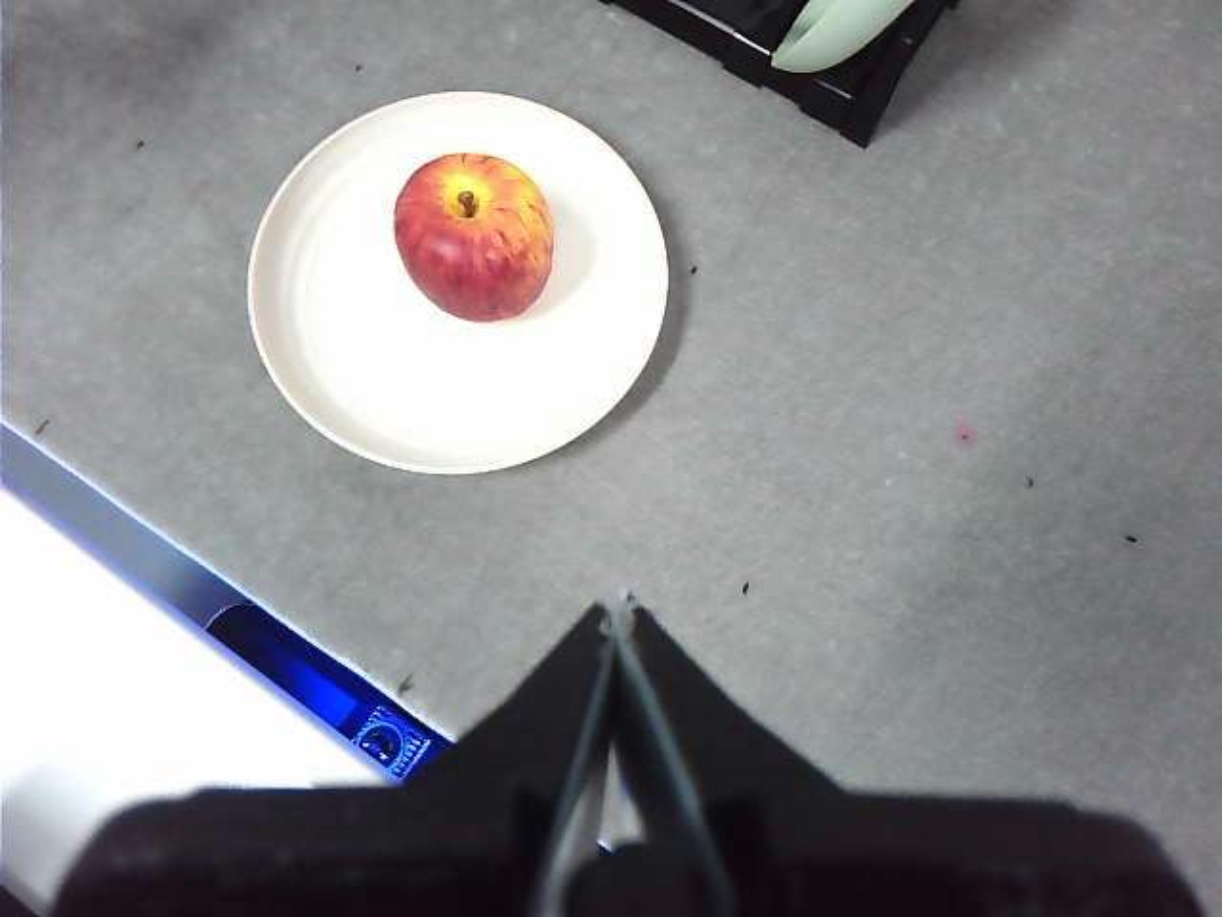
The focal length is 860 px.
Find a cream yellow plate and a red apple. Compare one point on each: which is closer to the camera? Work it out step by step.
Cream yellow plate: pixel (382, 383), depth ~ 42.1 cm
Red apple: pixel (476, 237), depth ~ 36.9 cm
Depths: 36.9 < 42.1
Closer to the camera: red apple
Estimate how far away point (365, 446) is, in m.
0.404
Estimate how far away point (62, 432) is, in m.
0.417
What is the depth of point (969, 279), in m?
0.447
